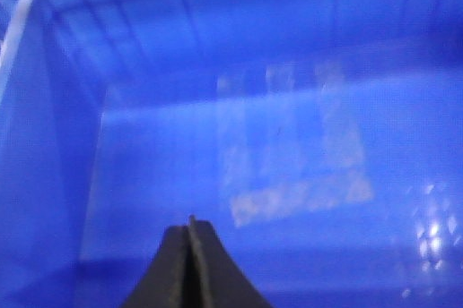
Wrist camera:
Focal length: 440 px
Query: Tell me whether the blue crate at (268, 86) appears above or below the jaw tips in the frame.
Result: Above
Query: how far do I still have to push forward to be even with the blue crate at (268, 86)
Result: 378 mm
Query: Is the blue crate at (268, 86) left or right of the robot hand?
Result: Right
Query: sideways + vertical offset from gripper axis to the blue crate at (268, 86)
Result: Right 91 mm, down 48 mm
